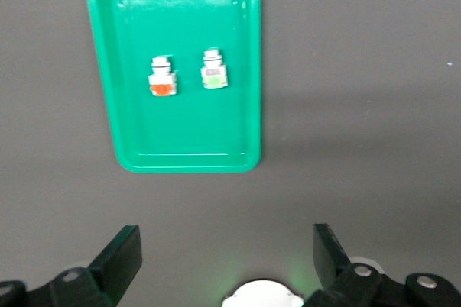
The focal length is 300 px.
fingertip-to-tray at pixel column 199, row 129 displacement (metres; count right and up and forward as positive) = [-0.078, 0.033, 0.391]
